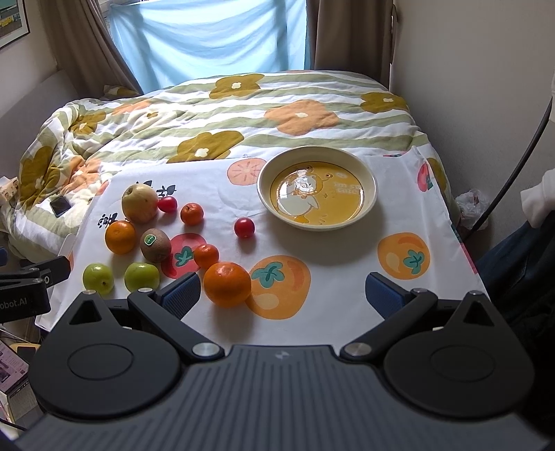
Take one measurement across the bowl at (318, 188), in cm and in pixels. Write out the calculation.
Actual size ≈ 19.9 cm
Edge pixels: (257, 182), (376, 194)
Size in pixels = √((376 - 257)² + (194 - 182)²) = 120 px
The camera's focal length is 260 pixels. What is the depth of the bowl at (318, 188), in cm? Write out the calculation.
Distance = focal length · actual size / size in pixels = 260 · 19.9 / 120 = 43.1 cm
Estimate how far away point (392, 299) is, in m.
0.10
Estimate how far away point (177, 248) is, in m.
0.39
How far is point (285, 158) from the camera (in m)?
0.48
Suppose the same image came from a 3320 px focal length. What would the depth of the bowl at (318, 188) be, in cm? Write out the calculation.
Distance = focal length · actual size / size in pixels = 3320 · 19.9 / 120 = 550.6 cm
